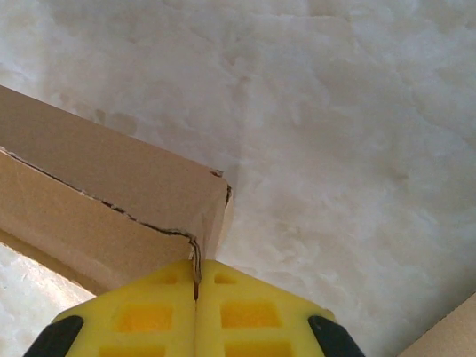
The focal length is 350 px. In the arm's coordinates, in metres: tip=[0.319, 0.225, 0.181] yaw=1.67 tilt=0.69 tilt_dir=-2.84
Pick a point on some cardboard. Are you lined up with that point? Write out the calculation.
Cardboard: pixel (451, 338)
Where the gripper would land if it went straight down: (228, 245)
Offset right in the picture ≈ 0.133 m
Offset up in the picture ≈ -0.052 m
Picture right, in the arm's axes = (cos(yaw), sin(yaw)) = (cos(1.67), sin(1.67)) = (-0.099, 0.995)
Picture up, in the arm's axes = (-sin(yaw), cos(yaw)) = (-0.995, -0.099)
Move = offset right · picture right + offset up · picture up = 0.133 · (-0.099, 0.995) + (-0.052) · (-0.995, -0.099) = (0.039, 0.137) m
Target = tip + move = (0.319, 0.225) + (0.039, 0.137) = (0.358, 0.362) m
Length of the move = √(0.039² + 0.137²) = 0.142 m
Lined up (within 0.02 m)? 0.142 ≥ 0.02, so no
